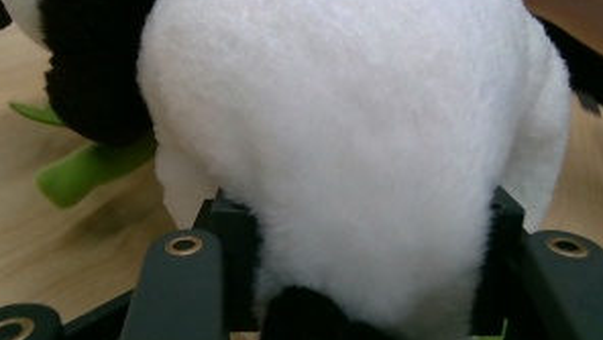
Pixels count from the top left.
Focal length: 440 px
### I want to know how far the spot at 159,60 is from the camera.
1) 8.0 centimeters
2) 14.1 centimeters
1)

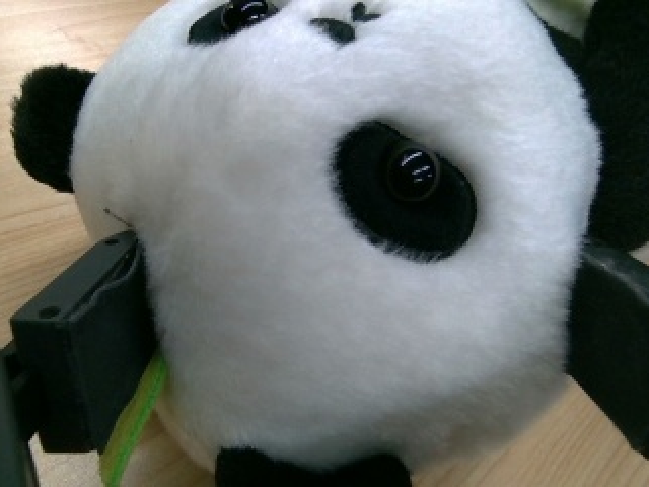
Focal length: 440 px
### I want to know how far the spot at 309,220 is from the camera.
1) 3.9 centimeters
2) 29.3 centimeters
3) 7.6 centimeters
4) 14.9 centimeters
3)

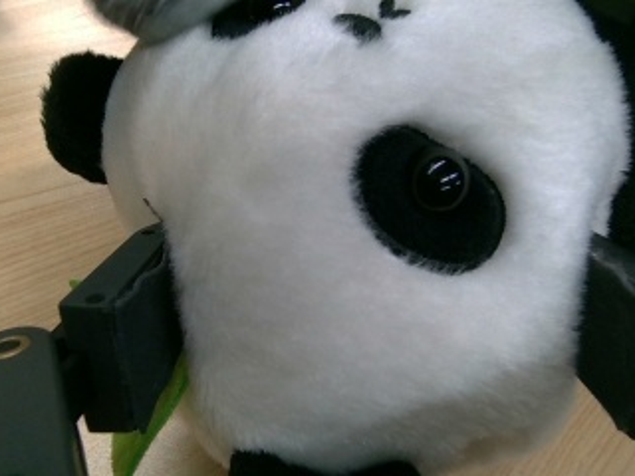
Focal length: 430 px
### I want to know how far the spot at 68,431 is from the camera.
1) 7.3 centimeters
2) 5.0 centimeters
2)

